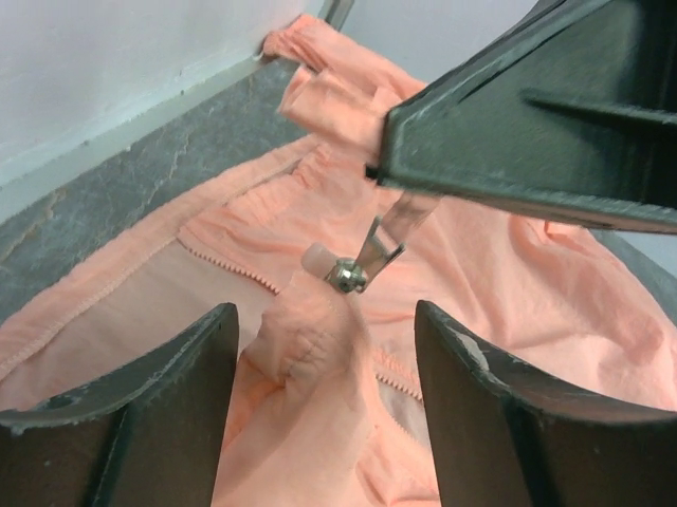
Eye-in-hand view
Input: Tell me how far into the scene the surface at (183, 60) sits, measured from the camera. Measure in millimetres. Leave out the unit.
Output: 370
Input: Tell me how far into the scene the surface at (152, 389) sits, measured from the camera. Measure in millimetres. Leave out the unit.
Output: 80
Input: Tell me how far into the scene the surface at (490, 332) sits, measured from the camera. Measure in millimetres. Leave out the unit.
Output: 367
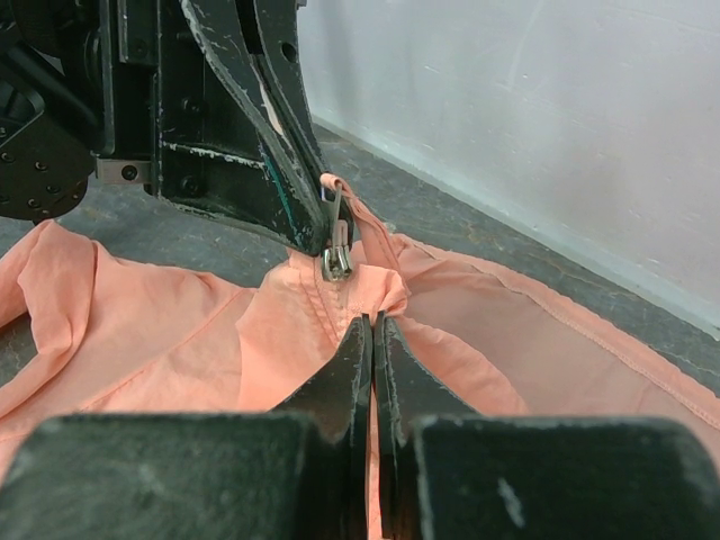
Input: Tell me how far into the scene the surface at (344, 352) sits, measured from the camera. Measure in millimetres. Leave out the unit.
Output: 113
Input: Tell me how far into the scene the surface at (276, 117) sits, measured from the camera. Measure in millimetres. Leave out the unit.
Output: 163
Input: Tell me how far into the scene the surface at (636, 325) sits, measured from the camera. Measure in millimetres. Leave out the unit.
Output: 359
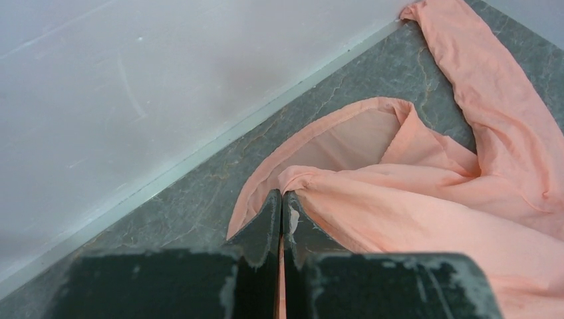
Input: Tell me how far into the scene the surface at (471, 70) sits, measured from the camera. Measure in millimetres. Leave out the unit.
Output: 439
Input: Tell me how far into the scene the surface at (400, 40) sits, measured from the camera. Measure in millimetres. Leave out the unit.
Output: 497
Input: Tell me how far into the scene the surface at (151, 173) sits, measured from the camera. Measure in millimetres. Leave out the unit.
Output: 418
